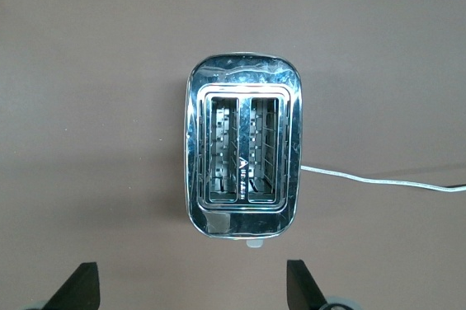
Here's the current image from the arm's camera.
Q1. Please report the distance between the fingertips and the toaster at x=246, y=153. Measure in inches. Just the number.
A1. 10.4

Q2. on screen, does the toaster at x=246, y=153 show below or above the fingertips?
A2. above

